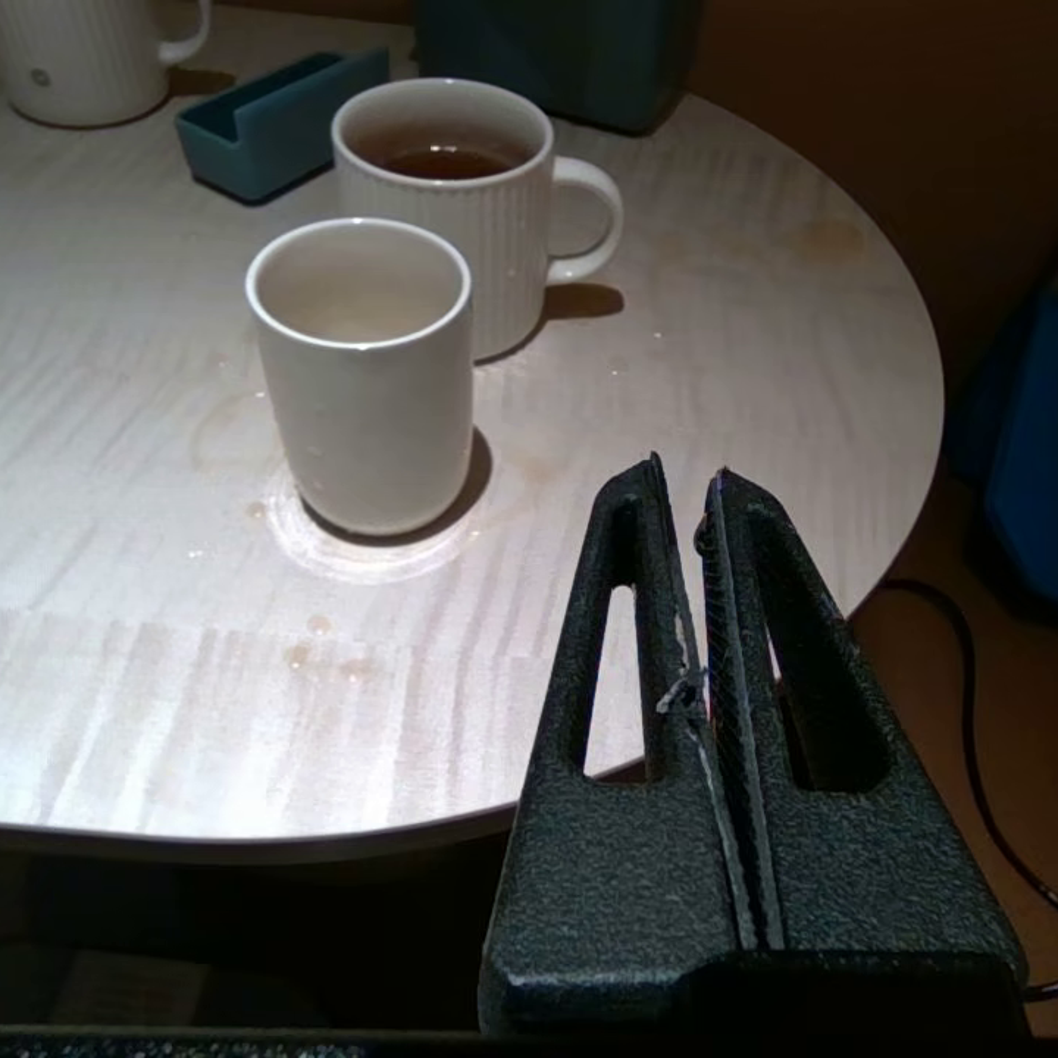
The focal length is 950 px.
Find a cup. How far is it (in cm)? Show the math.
Pixel: (491, 185)
Edge pixels: (381, 87), (555, 282)
Size in pixels = sqrt((555 - 381)^2 + (282 - 87)^2) = 261 px
Physical size: about 11.0 cm
Depth = focal length * physical size / size in pixels = 950 * 11.0 / 261 = 40.0 cm
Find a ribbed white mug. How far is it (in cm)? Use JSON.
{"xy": [85, 56], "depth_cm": 52.1}
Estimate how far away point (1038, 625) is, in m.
0.768
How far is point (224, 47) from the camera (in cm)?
63.3
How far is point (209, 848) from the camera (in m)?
0.291
